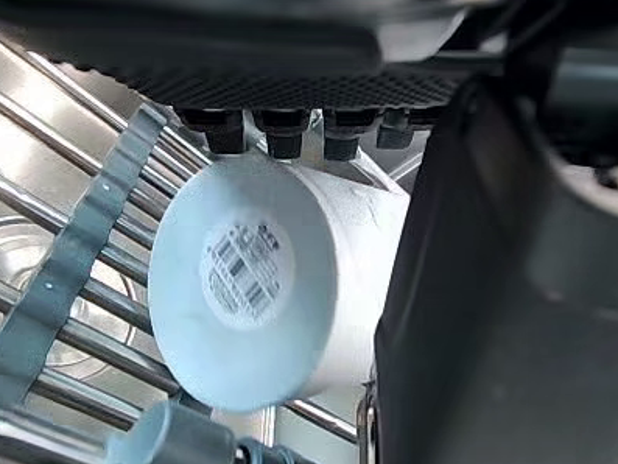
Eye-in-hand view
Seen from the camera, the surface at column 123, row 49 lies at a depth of 5.3 cm.
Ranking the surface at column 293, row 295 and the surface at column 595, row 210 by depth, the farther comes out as the surface at column 293, row 295.
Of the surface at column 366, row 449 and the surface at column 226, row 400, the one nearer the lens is the surface at column 366, row 449.
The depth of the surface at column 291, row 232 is 11.2 cm.
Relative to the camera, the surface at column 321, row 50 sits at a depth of 5.3 cm.
